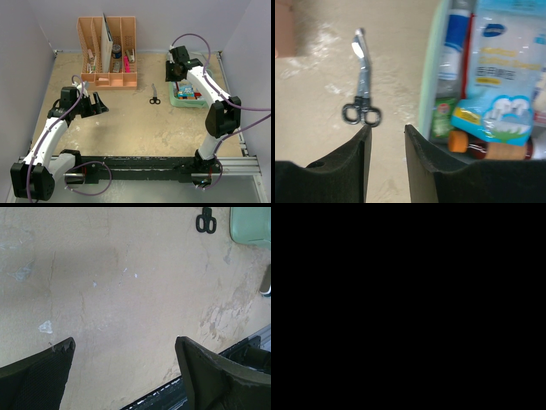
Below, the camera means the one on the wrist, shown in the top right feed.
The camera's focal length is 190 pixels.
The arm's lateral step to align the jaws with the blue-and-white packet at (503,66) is 0.129 meters to the right.
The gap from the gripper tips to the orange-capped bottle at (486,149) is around 0.156 meters.
